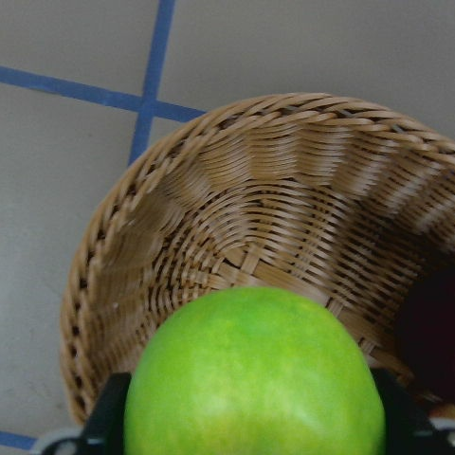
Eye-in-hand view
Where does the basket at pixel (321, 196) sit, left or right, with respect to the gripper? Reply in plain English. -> To line up with the basket at pixel (321, 196), the gripper must shift right.
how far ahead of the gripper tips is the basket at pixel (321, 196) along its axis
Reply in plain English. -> Only counting the approach direction, the basket at pixel (321, 196) is forward of the fingertip plane by 4.9 in.
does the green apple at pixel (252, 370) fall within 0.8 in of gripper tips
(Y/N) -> N
